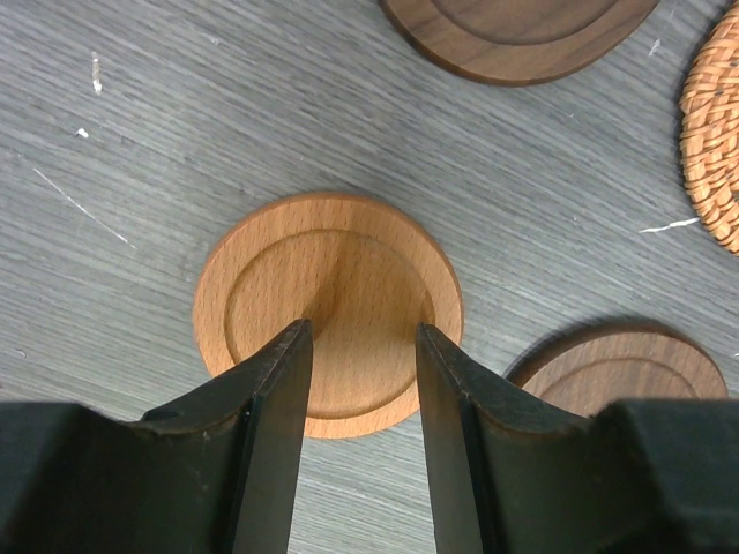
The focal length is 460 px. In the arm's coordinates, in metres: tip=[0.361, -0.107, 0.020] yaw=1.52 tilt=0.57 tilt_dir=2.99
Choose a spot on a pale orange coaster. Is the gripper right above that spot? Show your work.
Pale orange coaster: at (342, 262)
Where the gripper would land: (362, 326)
Gap right in the picture ≈ -0.006 m
Gap up in the picture ≈ 0.023 m
Picture right, in the arm's axes = (cos(yaw), sin(yaw)) = (cos(1.52), sin(1.52)) = (0.051, 0.999)
Picture up, in the arm's axes = (-sin(yaw), cos(yaw)) = (-0.999, 0.051)
Move = gap right * picture right + gap up * picture up = -0.006 * (0.051, 0.999) + 0.023 * (-0.999, 0.051) = (-0.023, -0.005) m
Target = tip + move = (0.361, -0.107) + (-0.023, -0.005) = (0.338, -0.112) m
Distance to move = sqrt((-0.023)^2 + (-0.005)^2) = 0.024 m
Lined up (within 0.02 m)? 0.024 >= 0.02, so no
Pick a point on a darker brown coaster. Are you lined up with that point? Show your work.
Darker brown coaster: at (491, 40)
Where the gripper would land: (362, 326)
Gap right in the picture ≈ 0.034 m
Gap up in the picture ≈ 0.087 m
Picture right, in the arm's axes = (cos(yaw), sin(yaw)) = (cos(1.52), sin(1.52)) = (0.051, 0.999)
Picture up, in the arm's axes = (-sin(yaw), cos(yaw)) = (-0.999, 0.051)
Move = gap right * picture right + gap up * picture up = 0.034 * (0.051, 0.999) + 0.087 * (-0.999, 0.051) = (-0.085, 0.038) m
Target = tip + move = (0.361, -0.107) + (-0.085, 0.038) = (0.276, -0.069) m
Distance to move = sqrt((-0.085)^2 + 0.038^2) = 0.093 m
Lined up (within 0.02 m)? 0.093 >= 0.02, so no
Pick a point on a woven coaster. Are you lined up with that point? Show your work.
Woven coaster: at (709, 103)
Where the gripper would land: (362, 326)
Gap right in the picture ≈ 0.100 m
Gap up in the picture ≈ 0.072 m
Picture right, in the arm's axes = (cos(yaw), sin(yaw)) = (cos(1.52), sin(1.52)) = (0.051, 0.999)
Picture up, in the arm's axes = (-sin(yaw), cos(yaw)) = (-0.999, 0.051)
Move = gap right * picture right + gap up * picture up = 0.100 * (0.051, 0.999) + 0.072 * (-0.999, 0.051) = (-0.067, 0.104) m
Target = tip + move = (0.361, -0.107) + (-0.067, 0.104) = (0.294, -0.003) m
Distance to move = sqrt((-0.067)^2 + 0.104^2) = 0.124 m
Lined up (within 0.02 m)? 0.124 >= 0.02, so no
